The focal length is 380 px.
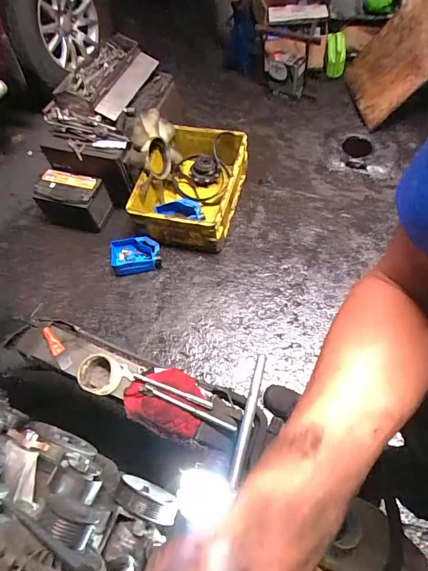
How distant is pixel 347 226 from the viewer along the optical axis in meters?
1.681

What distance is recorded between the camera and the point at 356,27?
2276 millimetres

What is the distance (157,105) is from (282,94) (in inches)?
29.40

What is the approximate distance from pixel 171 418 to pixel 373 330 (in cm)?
64.2

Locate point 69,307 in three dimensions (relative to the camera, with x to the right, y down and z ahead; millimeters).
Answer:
(-578, 90, 1515)

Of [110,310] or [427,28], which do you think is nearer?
[110,310]

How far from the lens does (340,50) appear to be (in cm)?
227.4

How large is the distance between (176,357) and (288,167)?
3.483ft

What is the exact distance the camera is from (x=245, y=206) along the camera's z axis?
1.766 meters

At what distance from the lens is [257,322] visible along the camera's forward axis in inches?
58.39

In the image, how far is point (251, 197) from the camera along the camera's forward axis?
5.851 ft

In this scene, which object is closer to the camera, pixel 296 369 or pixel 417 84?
pixel 296 369

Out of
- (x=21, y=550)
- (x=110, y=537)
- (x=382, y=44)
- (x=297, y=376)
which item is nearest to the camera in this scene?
(x=21, y=550)

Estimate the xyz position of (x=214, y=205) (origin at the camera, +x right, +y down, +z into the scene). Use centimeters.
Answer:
(0.3, -37.9, 178.4)

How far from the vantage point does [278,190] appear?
1.799 metres

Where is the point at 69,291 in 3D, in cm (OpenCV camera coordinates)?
(-64.4, 2.5, 168.3)

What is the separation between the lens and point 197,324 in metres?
1.500

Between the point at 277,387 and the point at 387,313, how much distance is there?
107.7 centimetres

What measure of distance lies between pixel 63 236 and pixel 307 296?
3.944ft

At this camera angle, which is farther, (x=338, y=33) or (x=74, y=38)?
(x=338, y=33)

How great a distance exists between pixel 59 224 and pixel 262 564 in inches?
72.31

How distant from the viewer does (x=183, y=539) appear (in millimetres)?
227

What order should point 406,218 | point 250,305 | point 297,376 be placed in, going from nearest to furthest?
point 406,218 < point 297,376 < point 250,305
